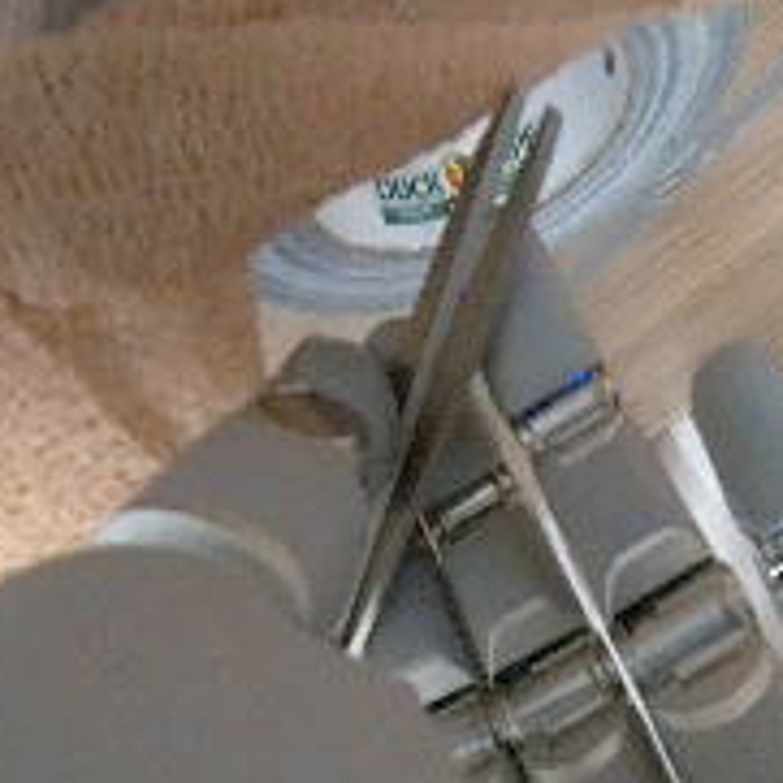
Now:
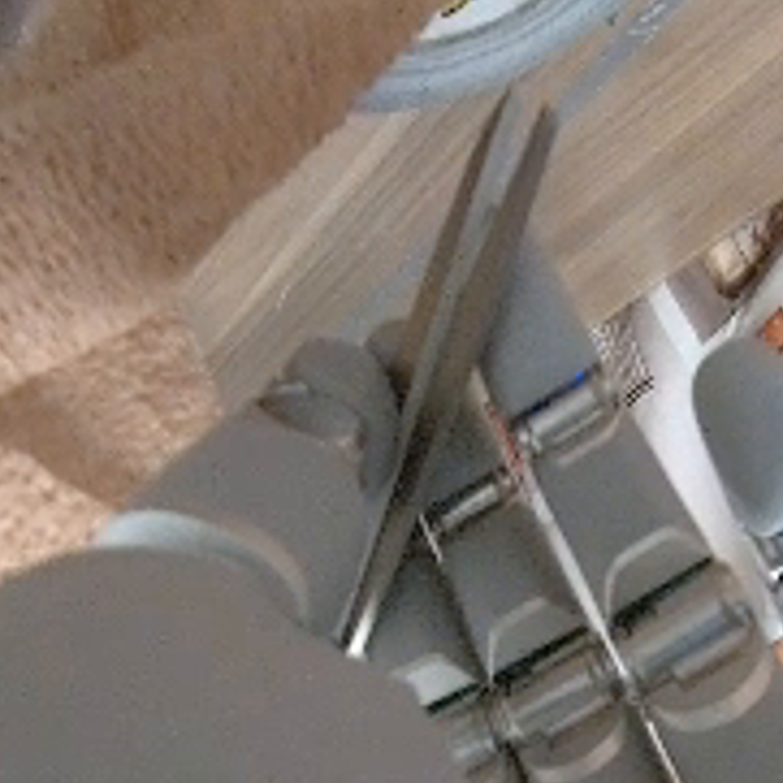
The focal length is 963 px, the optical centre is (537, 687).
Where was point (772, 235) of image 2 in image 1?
out of view
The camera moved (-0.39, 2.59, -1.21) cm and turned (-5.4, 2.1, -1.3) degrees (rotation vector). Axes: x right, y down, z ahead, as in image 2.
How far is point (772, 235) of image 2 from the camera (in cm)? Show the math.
Same point in image 1: out of view, so can't triangulate
Estimated depth ≈ 65.2 cm
